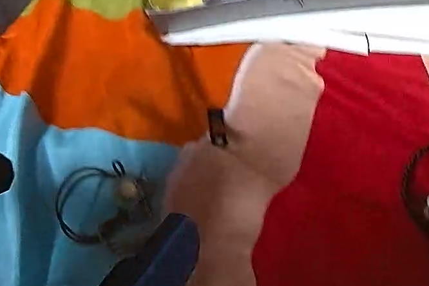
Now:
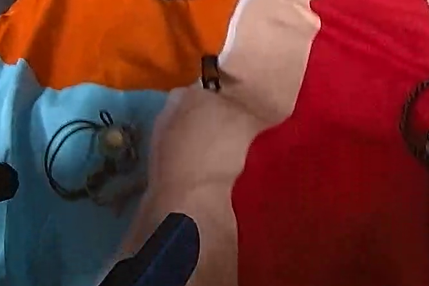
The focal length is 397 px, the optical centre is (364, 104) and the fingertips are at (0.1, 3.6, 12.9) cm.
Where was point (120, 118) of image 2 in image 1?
[132, 170]
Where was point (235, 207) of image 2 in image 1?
[254, 268]
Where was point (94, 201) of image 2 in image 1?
[107, 247]
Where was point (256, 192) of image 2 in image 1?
[269, 251]
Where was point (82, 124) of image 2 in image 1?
[93, 171]
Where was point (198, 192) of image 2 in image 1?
[215, 249]
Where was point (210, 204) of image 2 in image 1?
[227, 261]
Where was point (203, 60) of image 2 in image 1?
[209, 113]
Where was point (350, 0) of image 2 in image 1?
[352, 63]
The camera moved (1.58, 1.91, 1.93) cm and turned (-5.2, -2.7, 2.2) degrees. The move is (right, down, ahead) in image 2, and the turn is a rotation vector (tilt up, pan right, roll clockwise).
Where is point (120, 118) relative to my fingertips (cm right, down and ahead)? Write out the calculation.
Match in image 1: (132, 170)
Lens distortion: too large to triangulate
Estimated depth ~ 23.5 cm
Right of the camera ~ -16.8 cm
Down from the camera ~ 1.0 cm
Offset = (right, down, depth) - fingertips = (-16.8, 1.0, 23.5) - (0.1, 3.6, 12.9) = (-16.9, -2.6, 10.6) cm
Would closing now pinch that exact spot? no
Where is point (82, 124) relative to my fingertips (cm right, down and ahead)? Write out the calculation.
Match in image 1: (93, 171)
Lens distortion: too large to triangulate
Estimated depth ~ 23.7 cm
Right of the camera ~ -20.8 cm
Down from the camera ~ 1.5 cm
Offset = (right, down, depth) - fingertips = (-20.8, 1.5, 23.7) - (0.1, 3.6, 12.9) = (-20.9, -2.1, 10.8) cm
Would closing now pinch that exact spot? no
